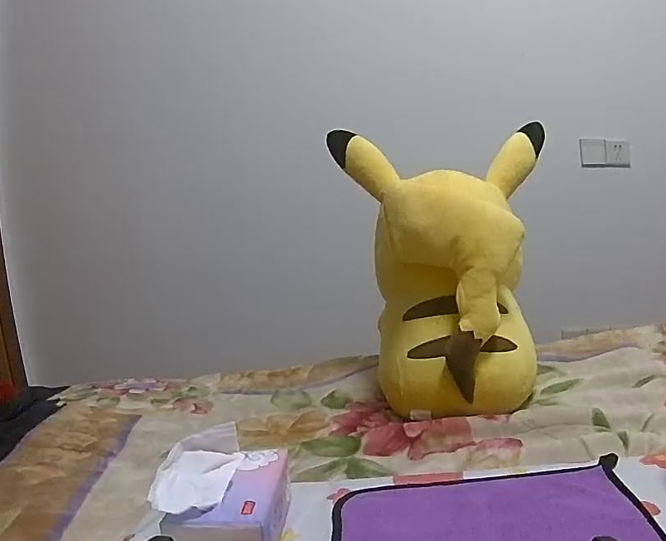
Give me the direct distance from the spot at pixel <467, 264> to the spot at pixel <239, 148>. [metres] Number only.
1.19
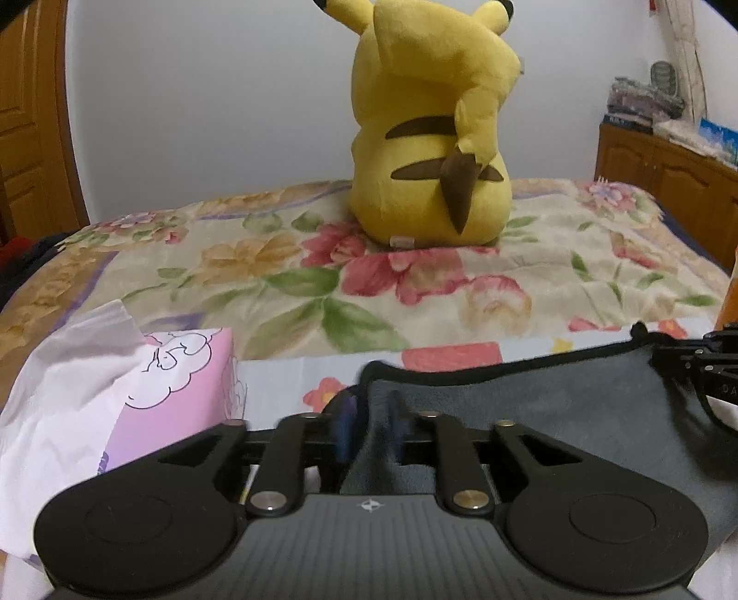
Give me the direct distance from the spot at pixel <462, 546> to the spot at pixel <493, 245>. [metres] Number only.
0.45
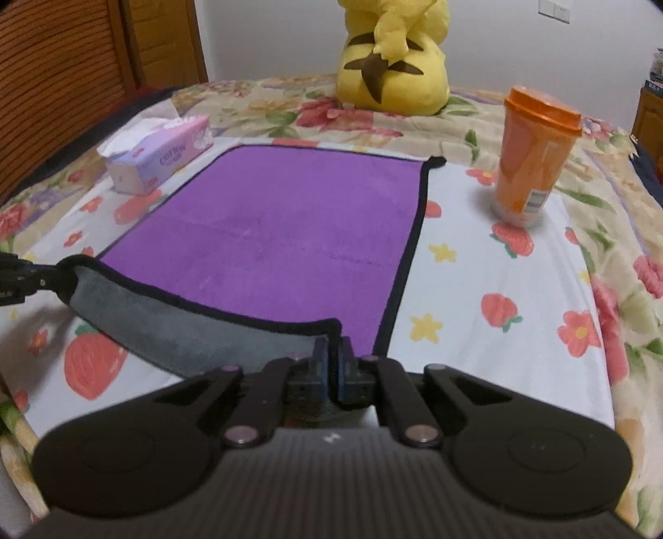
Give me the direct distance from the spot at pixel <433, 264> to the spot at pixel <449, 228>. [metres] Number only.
0.05
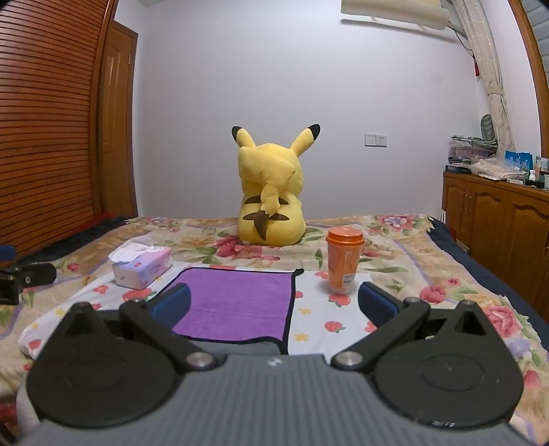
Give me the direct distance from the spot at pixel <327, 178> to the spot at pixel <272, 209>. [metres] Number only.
1.09
